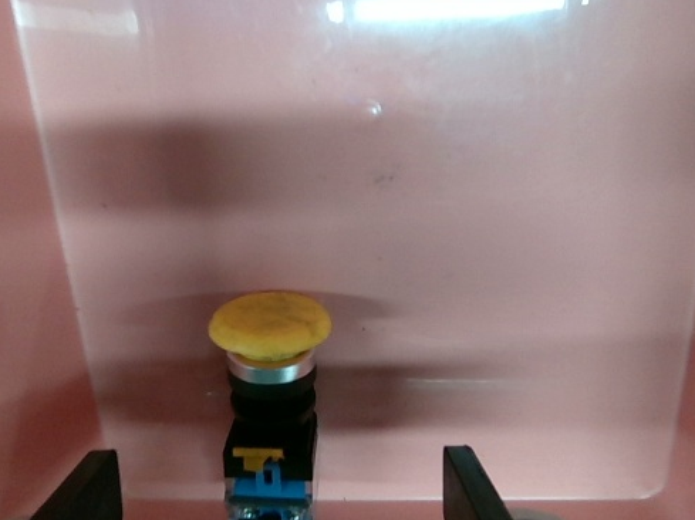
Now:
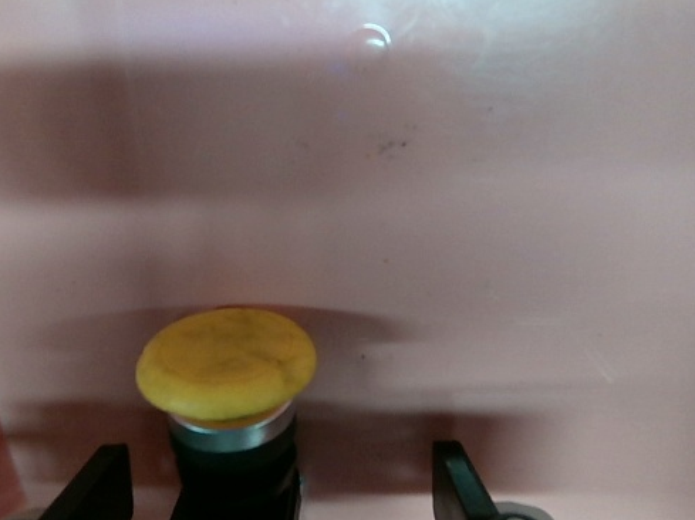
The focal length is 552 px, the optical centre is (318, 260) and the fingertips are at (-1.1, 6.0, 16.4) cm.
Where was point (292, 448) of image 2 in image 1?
[313, 390]
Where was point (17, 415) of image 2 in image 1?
[106, 372]
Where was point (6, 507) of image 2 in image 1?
[90, 442]
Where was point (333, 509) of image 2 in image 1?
[340, 448]
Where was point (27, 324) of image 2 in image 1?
[119, 305]
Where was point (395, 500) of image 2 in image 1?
[388, 442]
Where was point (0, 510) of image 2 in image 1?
[88, 444]
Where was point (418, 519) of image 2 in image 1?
[406, 457]
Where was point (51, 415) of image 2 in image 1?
[134, 371]
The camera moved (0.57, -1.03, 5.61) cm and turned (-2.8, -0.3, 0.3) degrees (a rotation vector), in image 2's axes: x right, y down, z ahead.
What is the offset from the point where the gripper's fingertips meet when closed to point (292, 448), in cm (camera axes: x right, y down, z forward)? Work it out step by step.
Match in image 1: (313, 390)
Lens distortion: small
Corrected for the turn = (313, 390) rotated by (2.8, 0.3, -0.3) degrees = (317, 362)
Parallax in y = 362 - 448 = -86 px
Pixels from centre = 362 - 260 = 102 px
Depth = (focal length * move down - pixels from centre * move ahead) / parallax = (552 * (-1.03) - 102 * 5.61) / (-86) = (-568.56 - 572.22) / (-86) = -1140.78 / (-86) = 13.3 cm
Right of the camera = (x - centre x) * depth / focal length = (292 - 318) * 13.3 / 552 = -0.6 cm
Down from the camera = (y - centre y) * depth / focal length = (448 - 260) * 13.3 / 552 = 4.5 cm
From the fingertips = (right, down, depth) - fingertips = (-0.6, 4.5, 13.3) - (-1.1, 6.0, 16.4) = (0.5, -1.5, -3.1) cm
Is that point where the fingertips would close? maybe
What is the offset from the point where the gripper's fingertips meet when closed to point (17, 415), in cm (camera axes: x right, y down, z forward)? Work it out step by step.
Match in image 1: (106, 372)
Lens distortion: small
Corrected for the turn = (106, 372) rotated by (2.8, 0.3, -0.3) degrees = (112, 345)
Parallax in x = 112 - 17 = 95 px
Pixels from centre = 112 - 318 = -206 px
Depth = (focal length * move right - pixels from centre * move ahead) / parallax = (552 * 0.57 - (-206) * 5.61) / 95 = (314.64 - (-1155.66)) / 95 = 1470.3 / 95 = 15.5 cm
Right of the camera = (x - centre x) * depth / focal length = (17 - 318) * 15.5 / 552 = -8.5 cm
Down from the camera = (y - centre y) * depth / focal length = (415 - 260) * 15.5 / 552 = 4.4 cm
From the fingertips = (right, down, depth) - fingertips = (-8.5, 4.4, 15.5) - (-1.1, 6.0, 16.4) = (-7.4, -1.6, -0.9) cm
Is that point where the fingertips would close? no
